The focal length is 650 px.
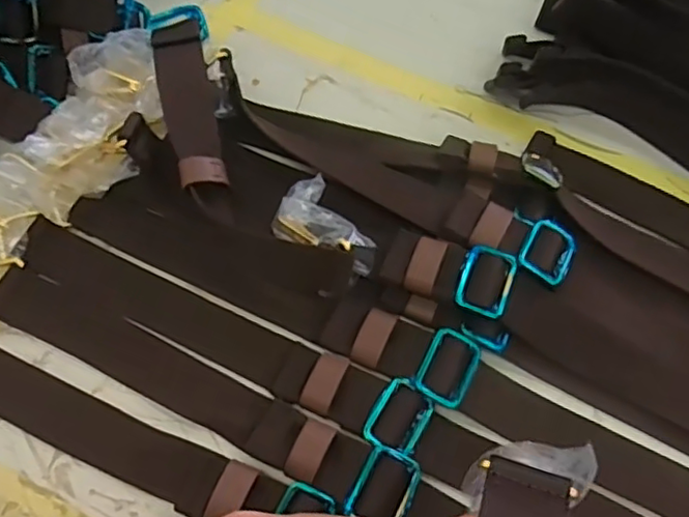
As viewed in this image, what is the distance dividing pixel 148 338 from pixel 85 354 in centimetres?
4.0

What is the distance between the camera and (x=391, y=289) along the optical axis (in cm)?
41.0

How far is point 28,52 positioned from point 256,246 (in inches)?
8.68

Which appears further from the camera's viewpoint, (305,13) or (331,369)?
(305,13)

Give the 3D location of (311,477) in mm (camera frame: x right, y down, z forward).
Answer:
(-18, 121, 355)

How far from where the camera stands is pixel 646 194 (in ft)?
1.503

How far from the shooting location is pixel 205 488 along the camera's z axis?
1.165 feet

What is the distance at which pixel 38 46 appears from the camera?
1.515ft

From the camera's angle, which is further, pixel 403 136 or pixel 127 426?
pixel 403 136

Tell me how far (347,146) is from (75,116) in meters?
0.186

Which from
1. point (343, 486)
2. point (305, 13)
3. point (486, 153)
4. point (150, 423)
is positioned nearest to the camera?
point (343, 486)

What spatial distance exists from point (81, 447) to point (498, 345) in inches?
10.06

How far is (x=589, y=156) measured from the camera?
0.468 metres

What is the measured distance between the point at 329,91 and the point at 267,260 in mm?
158

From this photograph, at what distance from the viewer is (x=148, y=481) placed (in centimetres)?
36.7

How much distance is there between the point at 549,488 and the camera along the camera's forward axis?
0.265 metres

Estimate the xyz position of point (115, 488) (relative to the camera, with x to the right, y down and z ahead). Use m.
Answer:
(-0.131, 0.132, 0.370)

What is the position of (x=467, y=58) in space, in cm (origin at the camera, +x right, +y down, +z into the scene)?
(9.7, -15.7, 50.8)

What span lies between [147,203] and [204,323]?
9.3 cm

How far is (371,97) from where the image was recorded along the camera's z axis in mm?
493

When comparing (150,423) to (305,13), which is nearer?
(150,423)

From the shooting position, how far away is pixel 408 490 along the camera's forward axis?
0.352m

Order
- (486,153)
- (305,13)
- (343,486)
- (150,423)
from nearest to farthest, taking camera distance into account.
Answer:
(343,486)
(150,423)
(486,153)
(305,13)
